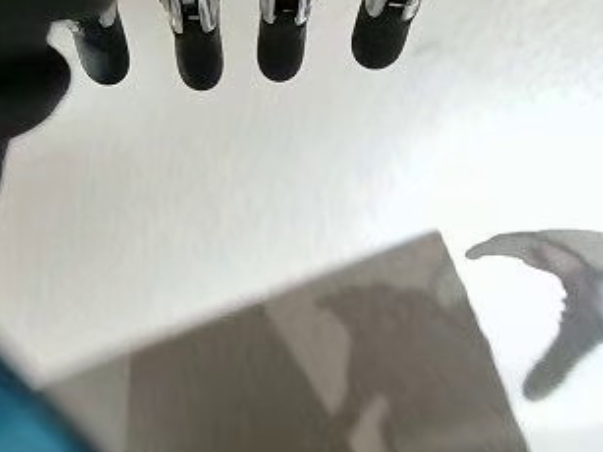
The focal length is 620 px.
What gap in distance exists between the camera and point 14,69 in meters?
0.06

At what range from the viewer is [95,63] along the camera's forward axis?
171mm

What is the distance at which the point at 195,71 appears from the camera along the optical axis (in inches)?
7.55

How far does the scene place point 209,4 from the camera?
0.541 feet

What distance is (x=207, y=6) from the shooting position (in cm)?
16.6
